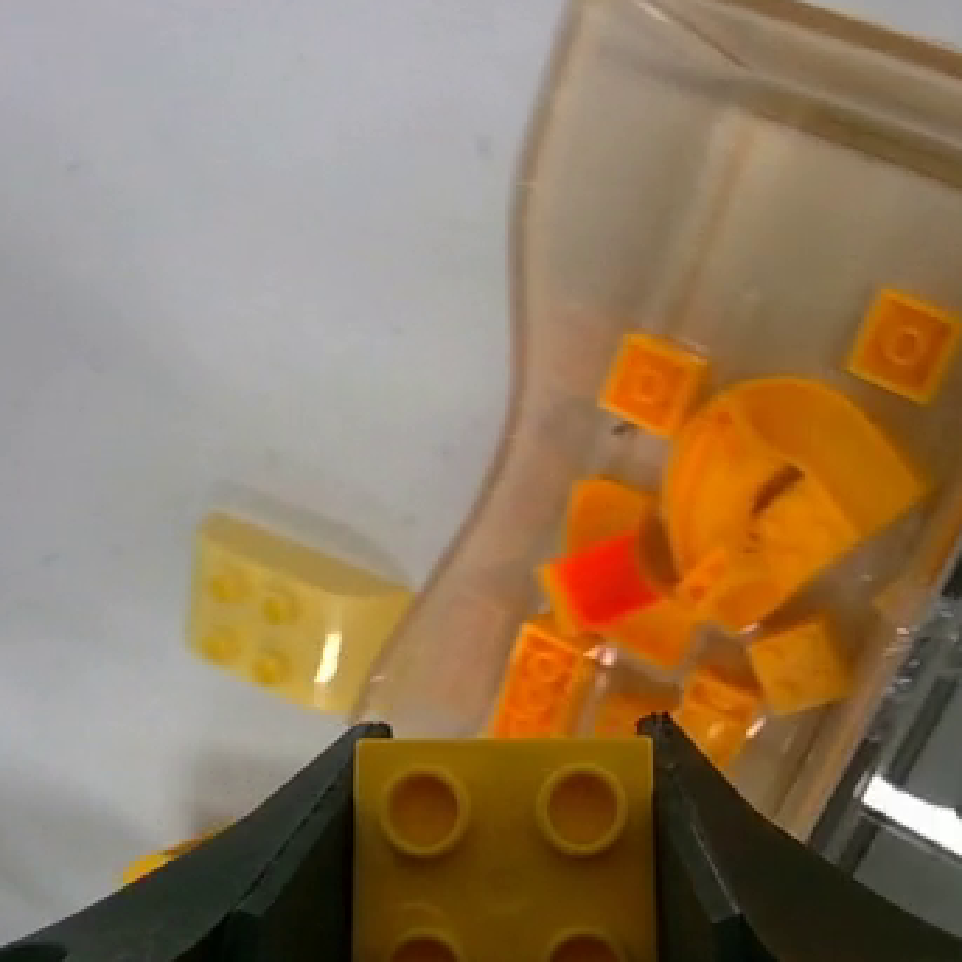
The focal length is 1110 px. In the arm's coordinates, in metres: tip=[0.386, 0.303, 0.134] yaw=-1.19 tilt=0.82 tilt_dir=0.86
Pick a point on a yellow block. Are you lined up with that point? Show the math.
Yellow block: pixel (503, 884)
Spot straight below the gripper: (714, 632)
Gap right in the picture ~ 0.015 m (measured in the arm's xy plane; from this camera angle, the point appears left of the landing spot)
Gap up in the picture ~ -0.005 m
Picture right, in the arm's axes = (cos(yaw), sin(yaw)) = (cos(-1.19), sin(-1.19)) = (0.372, -0.928)
Picture up, in the arm's axes = (-sin(yaw), cos(yaw)) = (0.928, 0.372)
Move = gap right * picture right + gap up * picture up = 0.015 * (0.372, -0.928) + (-0.005) * (0.928, 0.372) = (0.001, -0.016) m
Target = tip + move = (0.386, 0.303) + (0.001, -0.016) = (0.387, 0.287) m
Length of the move = sqrt(0.001**2 + (-0.016)**2) = 0.016 m
Lined up (within 0.02 m)? 0.016 < 0.02, so yes
